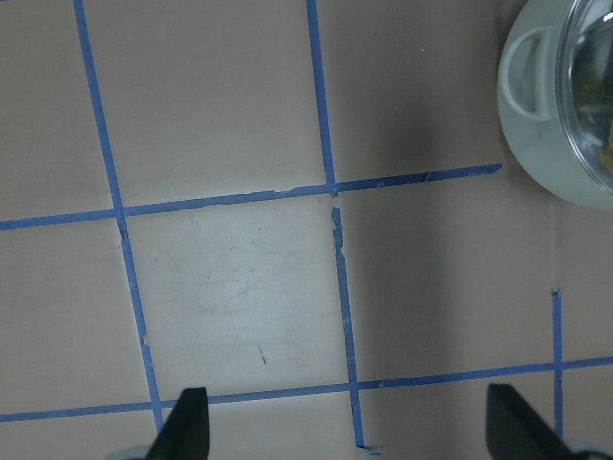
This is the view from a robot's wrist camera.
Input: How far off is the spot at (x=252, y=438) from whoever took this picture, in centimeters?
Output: 55.6 cm
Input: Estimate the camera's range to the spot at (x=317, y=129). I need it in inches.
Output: 19.2 in
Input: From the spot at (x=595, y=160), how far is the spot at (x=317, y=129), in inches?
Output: 10.1 in
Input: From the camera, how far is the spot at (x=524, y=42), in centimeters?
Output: 35.5 cm
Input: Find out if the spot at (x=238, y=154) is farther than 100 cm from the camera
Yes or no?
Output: no
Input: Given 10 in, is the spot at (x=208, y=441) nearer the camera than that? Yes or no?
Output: yes
